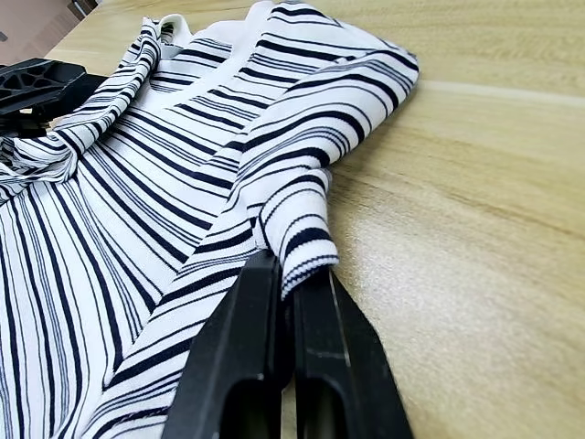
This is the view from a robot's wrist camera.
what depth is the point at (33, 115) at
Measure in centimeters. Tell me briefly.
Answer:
From the lens, the point at (33, 115) is about 23.5 cm away.
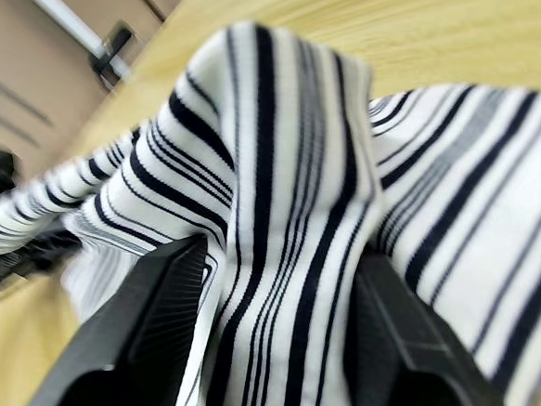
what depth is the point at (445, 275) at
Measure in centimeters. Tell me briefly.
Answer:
From the lens, the point at (445, 275) is about 7.3 cm away.
